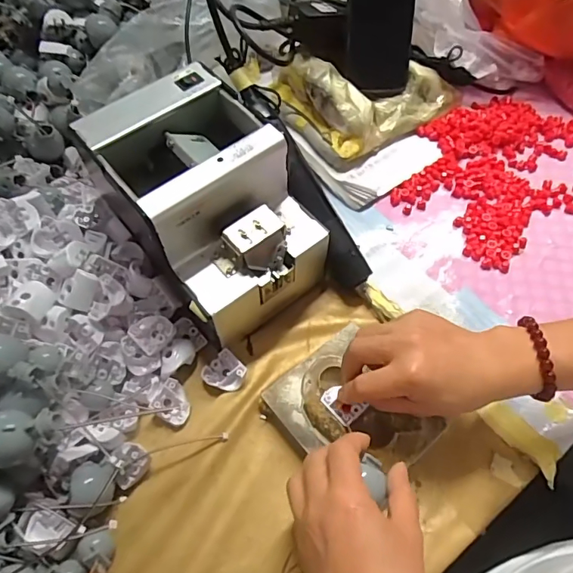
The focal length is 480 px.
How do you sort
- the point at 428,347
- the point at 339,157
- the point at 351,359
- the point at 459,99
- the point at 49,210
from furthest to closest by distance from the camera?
the point at 459,99
the point at 339,157
the point at 49,210
the point at 351,359
the point at 428,347

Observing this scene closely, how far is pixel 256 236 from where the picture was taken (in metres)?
0.38

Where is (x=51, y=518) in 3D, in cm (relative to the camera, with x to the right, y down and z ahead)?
(-17.4, 17.1, 35.4)

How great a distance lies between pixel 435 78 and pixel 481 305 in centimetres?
29.0

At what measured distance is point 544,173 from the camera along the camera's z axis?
539 millimetres

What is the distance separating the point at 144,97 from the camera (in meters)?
0.41

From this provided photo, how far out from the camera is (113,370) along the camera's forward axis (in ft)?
1.35

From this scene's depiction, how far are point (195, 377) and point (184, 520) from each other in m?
0.12

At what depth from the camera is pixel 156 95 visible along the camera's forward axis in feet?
1.33

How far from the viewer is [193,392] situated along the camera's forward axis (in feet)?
1.38

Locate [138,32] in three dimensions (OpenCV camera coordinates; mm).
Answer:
(-170, -292, 551)

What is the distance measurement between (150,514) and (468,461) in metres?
0.25

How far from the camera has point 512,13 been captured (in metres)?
0.58

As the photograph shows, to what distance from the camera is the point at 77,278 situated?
0.39 metres

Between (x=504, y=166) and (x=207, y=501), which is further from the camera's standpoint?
(x=504, y=166)

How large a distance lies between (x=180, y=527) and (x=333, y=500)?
149mm

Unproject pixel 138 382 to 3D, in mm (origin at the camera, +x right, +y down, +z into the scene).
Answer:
(-126, 82, 410)

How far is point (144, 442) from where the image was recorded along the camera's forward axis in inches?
15.75

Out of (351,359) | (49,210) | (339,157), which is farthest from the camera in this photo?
(339,157)

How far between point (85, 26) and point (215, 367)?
17.88 inches

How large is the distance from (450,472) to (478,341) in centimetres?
12.1

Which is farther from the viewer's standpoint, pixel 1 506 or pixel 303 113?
pixel 303 113

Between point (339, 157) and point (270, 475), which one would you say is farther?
point (339, 157)
